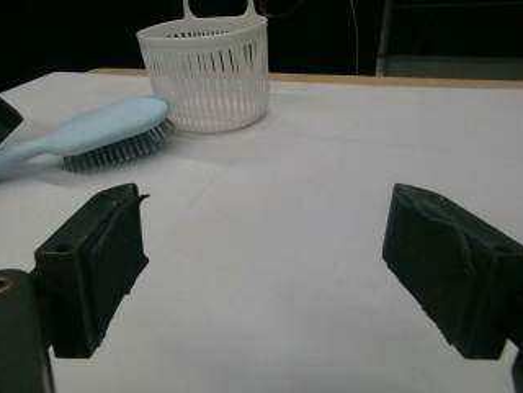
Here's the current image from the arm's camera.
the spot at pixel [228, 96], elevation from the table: 3.9 cm
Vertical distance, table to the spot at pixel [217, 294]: 0.0 cm
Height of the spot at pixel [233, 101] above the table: 3.2 cm
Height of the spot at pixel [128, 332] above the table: 0.0 cm
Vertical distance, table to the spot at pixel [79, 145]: 2.9 cm
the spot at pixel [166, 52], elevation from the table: 8.3 cm
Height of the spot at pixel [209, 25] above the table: 8.8 cm
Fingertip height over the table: 8.0 cm
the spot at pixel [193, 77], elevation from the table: 6.1 cm
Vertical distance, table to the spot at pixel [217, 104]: 3.3 cm
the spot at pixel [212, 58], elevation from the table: 7.6 cm
